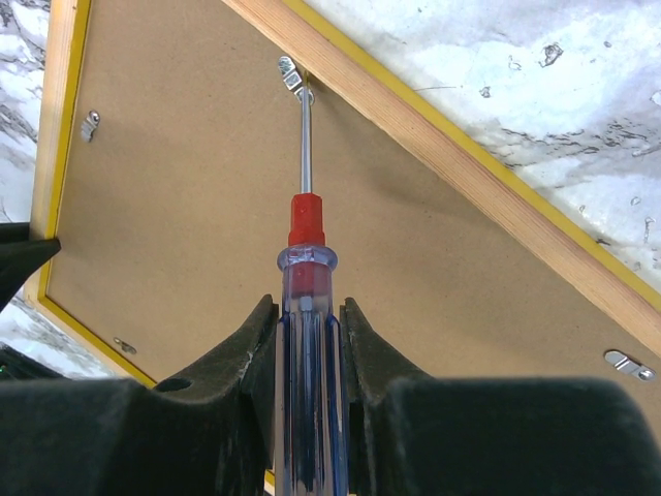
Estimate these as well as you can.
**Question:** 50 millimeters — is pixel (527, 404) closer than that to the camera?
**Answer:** yep

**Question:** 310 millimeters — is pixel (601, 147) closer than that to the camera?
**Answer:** yep

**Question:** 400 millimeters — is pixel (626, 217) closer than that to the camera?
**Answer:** yep

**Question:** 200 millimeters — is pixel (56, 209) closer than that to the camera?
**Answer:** nope

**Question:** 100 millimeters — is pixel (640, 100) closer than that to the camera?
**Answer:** nope

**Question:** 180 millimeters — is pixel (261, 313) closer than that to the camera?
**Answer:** yep

